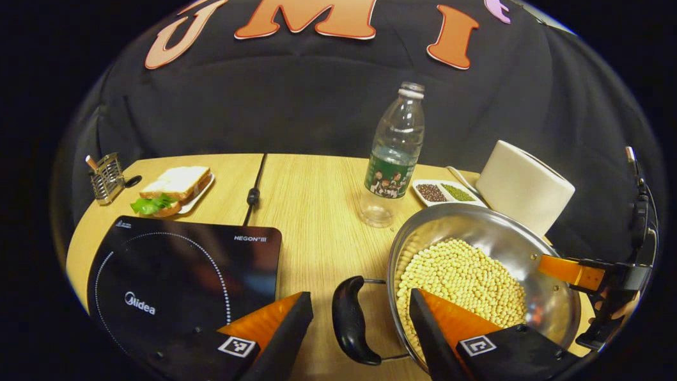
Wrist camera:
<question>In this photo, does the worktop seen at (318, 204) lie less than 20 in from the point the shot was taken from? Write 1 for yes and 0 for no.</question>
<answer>1</answer>
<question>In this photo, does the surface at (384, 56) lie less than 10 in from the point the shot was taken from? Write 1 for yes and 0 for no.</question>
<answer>0</answer>
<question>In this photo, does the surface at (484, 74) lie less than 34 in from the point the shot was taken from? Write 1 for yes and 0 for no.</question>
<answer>1</answer>
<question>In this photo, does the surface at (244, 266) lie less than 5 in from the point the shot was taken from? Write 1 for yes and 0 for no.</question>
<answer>0</answer>
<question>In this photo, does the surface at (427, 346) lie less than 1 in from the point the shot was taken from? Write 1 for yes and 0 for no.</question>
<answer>0</answer>
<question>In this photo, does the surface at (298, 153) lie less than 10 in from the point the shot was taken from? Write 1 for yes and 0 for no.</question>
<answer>0</answer>
